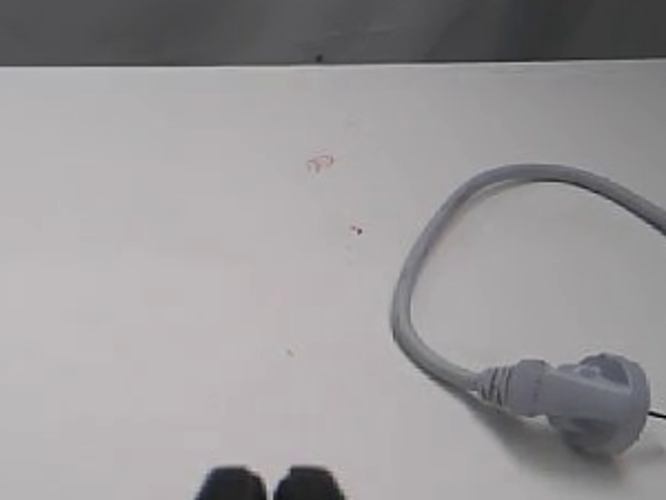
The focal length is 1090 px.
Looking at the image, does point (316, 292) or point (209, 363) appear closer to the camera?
point (209, 363)

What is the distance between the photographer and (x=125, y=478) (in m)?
0.373

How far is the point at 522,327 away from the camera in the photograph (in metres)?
0.458

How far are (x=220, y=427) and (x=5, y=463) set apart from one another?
7.8cm

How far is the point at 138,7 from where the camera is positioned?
3.113ft

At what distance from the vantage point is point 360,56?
3.250 ft

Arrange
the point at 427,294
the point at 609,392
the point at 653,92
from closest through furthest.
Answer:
the point at 609,392 → the point at 427,294 → the point at 653,92

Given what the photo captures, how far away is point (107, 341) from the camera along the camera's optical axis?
438 mm

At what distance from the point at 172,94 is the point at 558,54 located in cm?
47.9

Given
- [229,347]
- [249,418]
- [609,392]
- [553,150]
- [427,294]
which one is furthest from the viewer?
[553,150]

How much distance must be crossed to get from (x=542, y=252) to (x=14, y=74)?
1.124 feet

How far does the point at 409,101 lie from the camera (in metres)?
0.644

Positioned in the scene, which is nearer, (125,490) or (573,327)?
(125,490)

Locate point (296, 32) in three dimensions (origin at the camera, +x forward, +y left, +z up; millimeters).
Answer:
(974, 33, 191)

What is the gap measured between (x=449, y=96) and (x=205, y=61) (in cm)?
38.8

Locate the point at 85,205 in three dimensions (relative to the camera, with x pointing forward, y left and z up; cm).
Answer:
(52.9, 12.1, 2.2)

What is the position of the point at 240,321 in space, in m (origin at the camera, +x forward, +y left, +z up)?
(0.454, 0.038, -0.030)

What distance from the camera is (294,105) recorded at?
63.4 cm

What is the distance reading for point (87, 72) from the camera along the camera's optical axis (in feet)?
2.182

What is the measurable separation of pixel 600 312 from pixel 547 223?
7.2 centimetres

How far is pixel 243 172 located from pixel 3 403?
0.202 meters

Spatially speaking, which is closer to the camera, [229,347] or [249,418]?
[249,418]

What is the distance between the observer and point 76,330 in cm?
44.5
